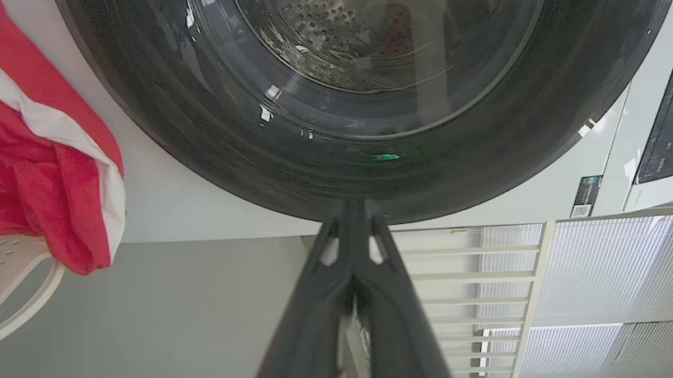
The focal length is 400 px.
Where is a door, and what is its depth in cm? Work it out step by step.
Position in the image: (127, 60)
Endpoints: (75, 38), (656, 38)
Span in pixels = 656 - 75 = 581 px
Actual span: about 48.7 cm
Depth = focal length * actual span / span in pixels = 400 * 48.7 / 581 = 33.5 cm
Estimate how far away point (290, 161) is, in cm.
42.2
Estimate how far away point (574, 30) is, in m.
0.33
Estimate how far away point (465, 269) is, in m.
2.01
